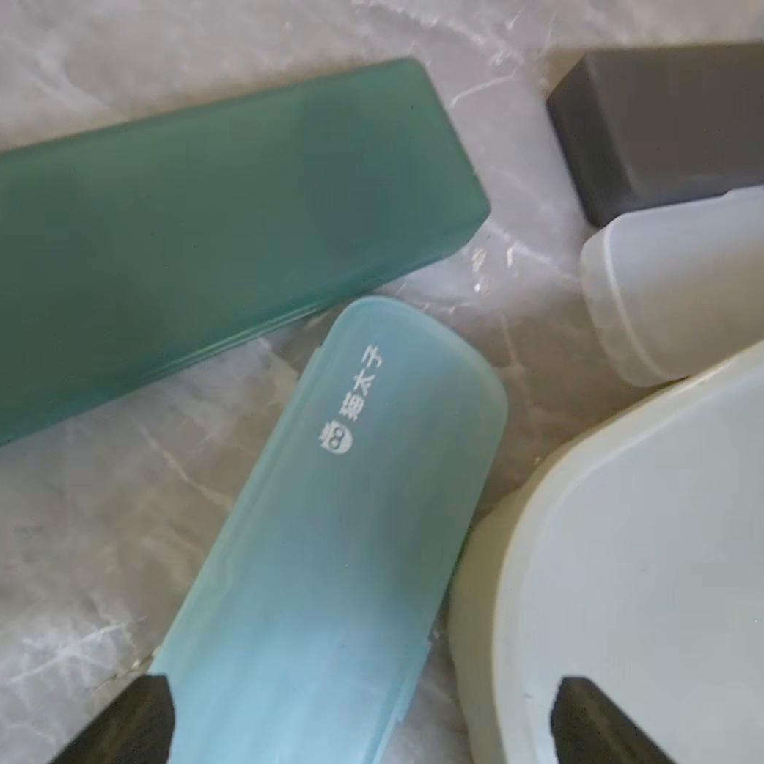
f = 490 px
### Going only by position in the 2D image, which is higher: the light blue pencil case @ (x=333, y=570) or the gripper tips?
the light blue pencil case @ (x=333, y=570)

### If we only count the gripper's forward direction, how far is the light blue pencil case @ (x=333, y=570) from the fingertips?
about 0.05 m

